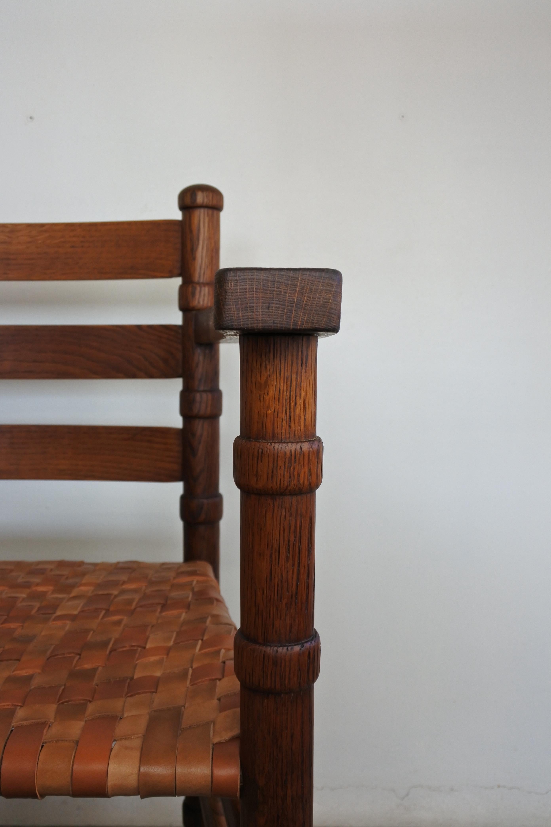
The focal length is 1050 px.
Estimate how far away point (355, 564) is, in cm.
151.7
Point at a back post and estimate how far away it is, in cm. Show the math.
Pixel: (201, 379)
Endpoints: (201, 184), (217, 577)
Span in pixels = √((217 − 201)² + (577 − 184)²) = 393 px
Actual span ≈ 42.0 cm
Depth = focal length × actual span ÷ span in pixels = 1050 × 42.0 ÷ 393 = 112.2 cm
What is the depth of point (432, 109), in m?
1.43
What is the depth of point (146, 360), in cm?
112.3
